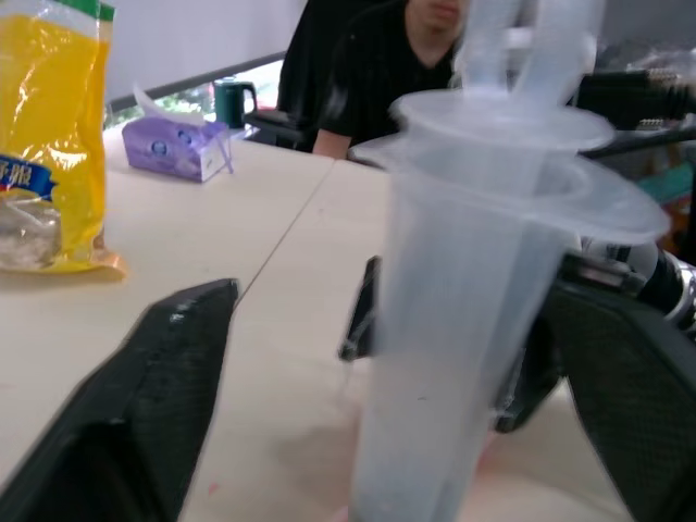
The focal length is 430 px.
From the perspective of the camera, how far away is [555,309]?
9.1cm

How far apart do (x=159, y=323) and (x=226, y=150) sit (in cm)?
61.3

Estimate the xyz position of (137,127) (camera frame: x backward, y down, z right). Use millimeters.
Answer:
(-571, -184, -285)

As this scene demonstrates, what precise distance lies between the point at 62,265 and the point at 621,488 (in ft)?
1.452

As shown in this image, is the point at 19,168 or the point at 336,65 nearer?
the point at 19,168

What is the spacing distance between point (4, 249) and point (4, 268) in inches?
1.08

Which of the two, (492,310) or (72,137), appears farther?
(72,137)

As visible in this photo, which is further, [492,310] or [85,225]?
[85,225]

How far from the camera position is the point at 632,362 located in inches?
2.70

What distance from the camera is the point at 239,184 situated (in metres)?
0.608

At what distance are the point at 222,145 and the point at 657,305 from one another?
556 millimetres

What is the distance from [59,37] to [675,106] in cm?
46.0

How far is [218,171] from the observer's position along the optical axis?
62.1 centimetres

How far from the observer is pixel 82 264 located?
0.395 meters

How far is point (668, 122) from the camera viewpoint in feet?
0.405

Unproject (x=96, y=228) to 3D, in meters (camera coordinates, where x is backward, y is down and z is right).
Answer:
(-0.405, -0.033, -0.242)

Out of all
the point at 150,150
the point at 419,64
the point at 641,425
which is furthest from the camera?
the point at 419,64

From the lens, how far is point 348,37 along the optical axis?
91.8 cm

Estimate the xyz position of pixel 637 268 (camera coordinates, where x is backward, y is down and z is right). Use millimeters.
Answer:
(-252, 3, 173)

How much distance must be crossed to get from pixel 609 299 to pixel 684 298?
0.258 meters

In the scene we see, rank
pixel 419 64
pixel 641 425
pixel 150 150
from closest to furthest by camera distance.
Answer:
pixel 641 425 → pixel 150 150 → pixel 419 64

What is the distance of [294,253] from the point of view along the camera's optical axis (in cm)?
49.0

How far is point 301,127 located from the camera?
3.487 feet
